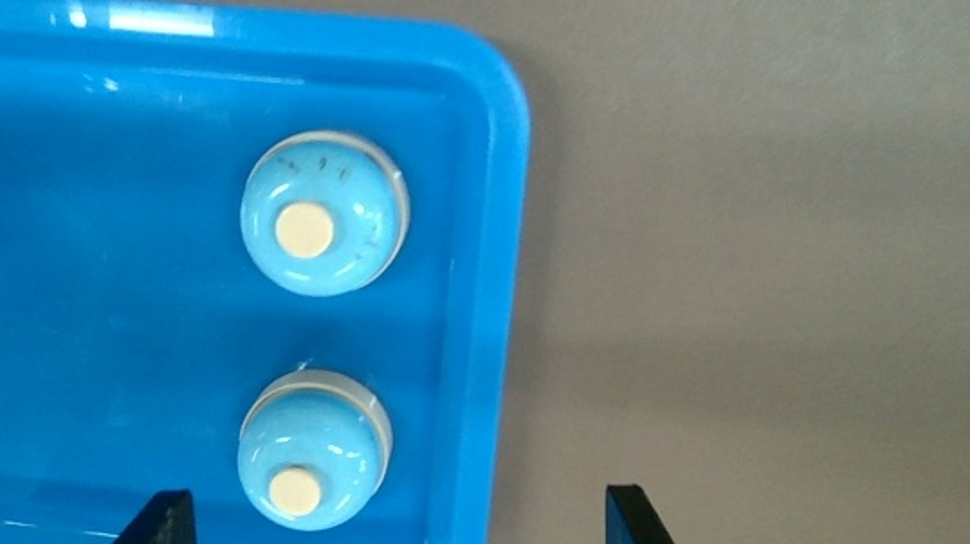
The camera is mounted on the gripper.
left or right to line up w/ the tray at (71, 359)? left
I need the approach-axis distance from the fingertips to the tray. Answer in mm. 143 mm
